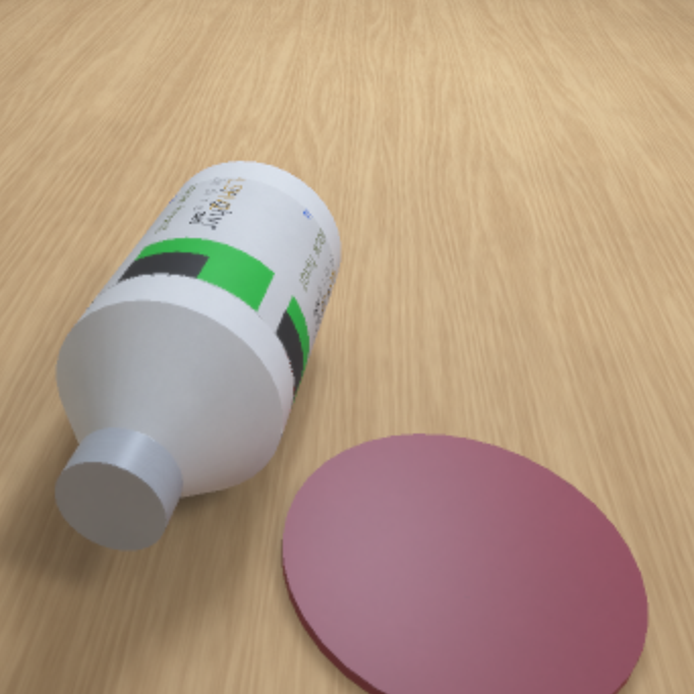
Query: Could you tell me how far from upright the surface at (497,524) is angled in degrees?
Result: 90
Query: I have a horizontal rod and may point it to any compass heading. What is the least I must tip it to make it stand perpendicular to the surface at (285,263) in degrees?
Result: 48
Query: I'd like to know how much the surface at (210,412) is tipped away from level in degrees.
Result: 61
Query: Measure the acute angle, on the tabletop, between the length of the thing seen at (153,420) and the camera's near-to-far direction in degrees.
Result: 5
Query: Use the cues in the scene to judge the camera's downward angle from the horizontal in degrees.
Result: 36
